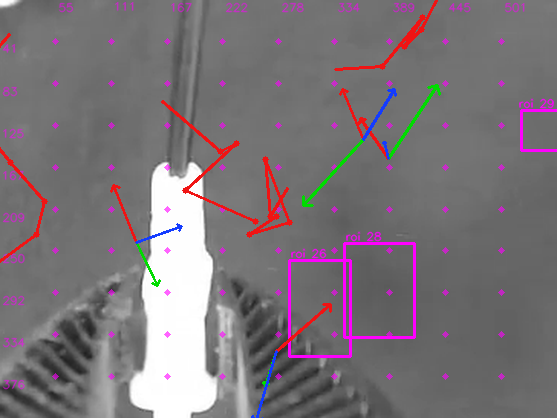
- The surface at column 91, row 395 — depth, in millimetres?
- 96 mm
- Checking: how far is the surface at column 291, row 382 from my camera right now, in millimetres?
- 101 mm
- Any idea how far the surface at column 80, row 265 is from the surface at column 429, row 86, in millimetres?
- 126 mm
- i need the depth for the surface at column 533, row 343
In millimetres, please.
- 272 mm
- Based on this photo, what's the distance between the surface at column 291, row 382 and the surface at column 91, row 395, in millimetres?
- 29 mm
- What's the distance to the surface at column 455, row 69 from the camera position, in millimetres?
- 226 mm
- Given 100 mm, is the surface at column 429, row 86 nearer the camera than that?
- nope
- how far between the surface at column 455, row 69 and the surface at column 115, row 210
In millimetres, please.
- 116 mm
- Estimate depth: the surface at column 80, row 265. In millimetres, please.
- 221 mm
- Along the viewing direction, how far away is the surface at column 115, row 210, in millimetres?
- 217 mm
